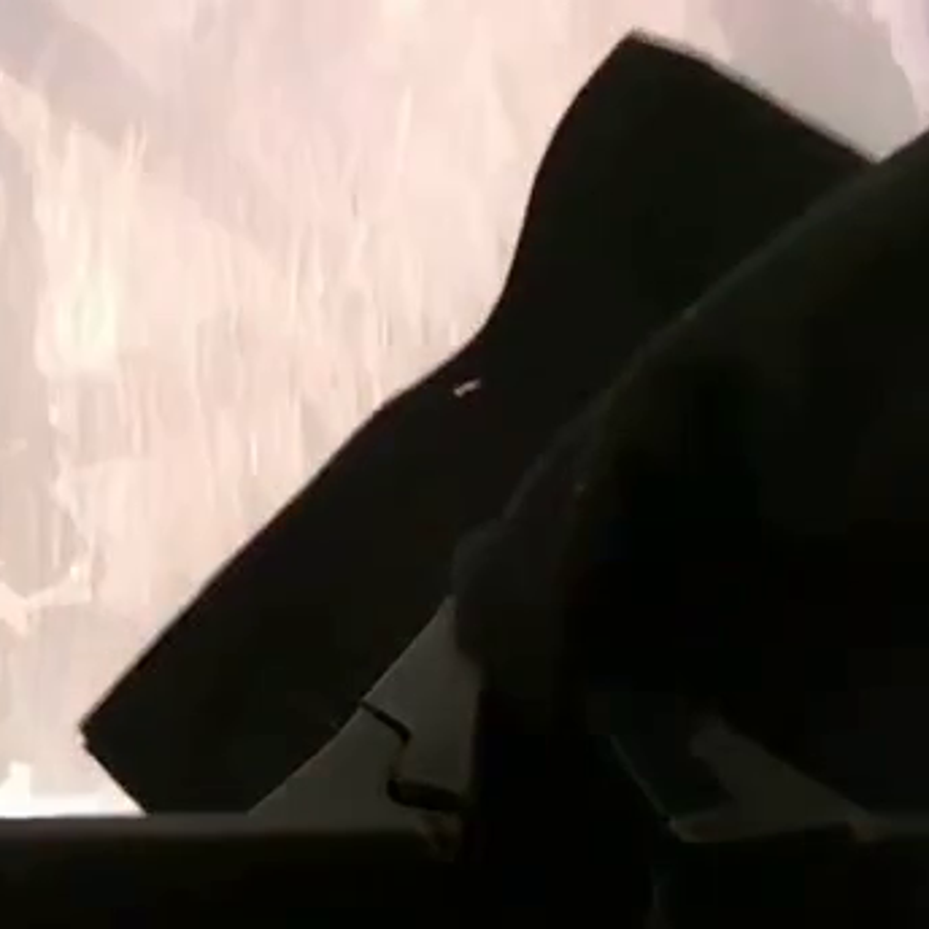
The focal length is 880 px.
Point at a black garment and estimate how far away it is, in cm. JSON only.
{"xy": [681, 166], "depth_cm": 20.3}
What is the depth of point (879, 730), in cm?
16.3
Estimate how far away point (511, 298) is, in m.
0.22
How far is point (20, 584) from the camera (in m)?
0.27
